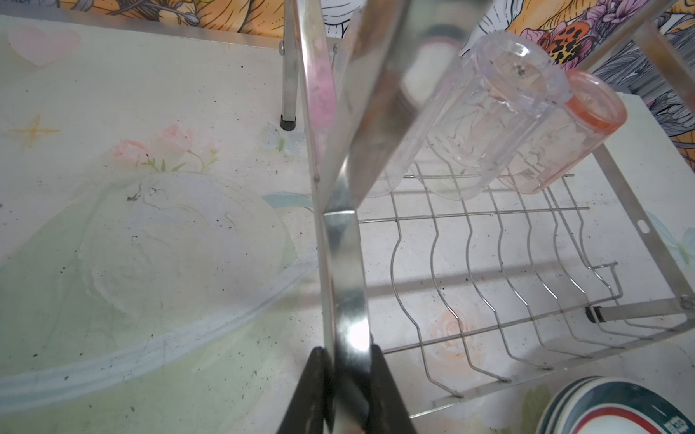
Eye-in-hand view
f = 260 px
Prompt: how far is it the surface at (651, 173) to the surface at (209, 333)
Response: about 65.8 centimetres

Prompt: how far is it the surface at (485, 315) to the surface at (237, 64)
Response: about 35.7 centimetres

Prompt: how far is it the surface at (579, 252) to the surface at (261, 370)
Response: about 36.6 centimetres

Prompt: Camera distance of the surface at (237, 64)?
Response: about 29.0 centimetres

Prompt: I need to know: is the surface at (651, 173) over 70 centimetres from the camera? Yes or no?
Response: no

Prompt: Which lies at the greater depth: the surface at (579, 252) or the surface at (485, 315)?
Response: the surface at (579, 252)

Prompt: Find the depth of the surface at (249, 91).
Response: about 28.0 centimetres

